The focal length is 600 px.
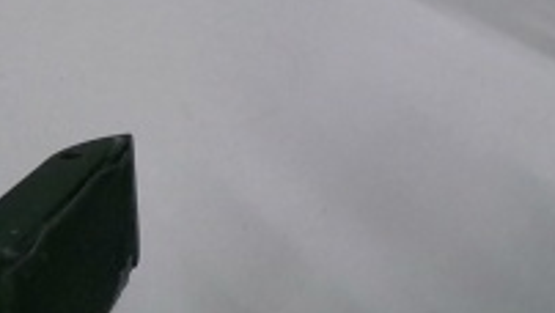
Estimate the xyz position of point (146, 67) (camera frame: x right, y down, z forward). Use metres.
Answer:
(-0.043, -0.030, 0.199)

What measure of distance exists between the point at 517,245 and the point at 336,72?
75 millimetres

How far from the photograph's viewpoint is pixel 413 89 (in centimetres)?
17.6

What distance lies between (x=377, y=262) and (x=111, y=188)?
0.079m

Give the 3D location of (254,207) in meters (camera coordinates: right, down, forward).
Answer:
(-0.006, 0.013, 0.159)

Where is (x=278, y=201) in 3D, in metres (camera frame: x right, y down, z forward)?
(0.001, 0.012, 0.159)

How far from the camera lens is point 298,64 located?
0.189m

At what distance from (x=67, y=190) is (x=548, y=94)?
0.141m

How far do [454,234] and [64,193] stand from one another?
100 millimetres

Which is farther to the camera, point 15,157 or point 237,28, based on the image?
point 237,28

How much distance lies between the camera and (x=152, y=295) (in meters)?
0.148

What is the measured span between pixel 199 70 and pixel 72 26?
5.8cm

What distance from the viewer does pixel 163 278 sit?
0.493 ft

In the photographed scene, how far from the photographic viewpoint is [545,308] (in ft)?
0.430

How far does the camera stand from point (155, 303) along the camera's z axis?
0.481 ft

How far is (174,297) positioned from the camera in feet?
0.482

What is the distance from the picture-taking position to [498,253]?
5.53 inches

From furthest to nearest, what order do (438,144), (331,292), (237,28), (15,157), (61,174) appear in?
(237,28) → (15,157) → (438,144) → (331,292) → (61,174)

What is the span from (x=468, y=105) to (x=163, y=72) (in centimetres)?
9.7

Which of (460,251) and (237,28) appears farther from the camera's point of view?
(237,28)

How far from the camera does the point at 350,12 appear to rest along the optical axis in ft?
0.660

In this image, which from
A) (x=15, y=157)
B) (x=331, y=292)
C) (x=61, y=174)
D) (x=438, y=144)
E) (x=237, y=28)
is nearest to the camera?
(x=61, y=174)

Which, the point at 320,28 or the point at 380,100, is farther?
the point at 320,28
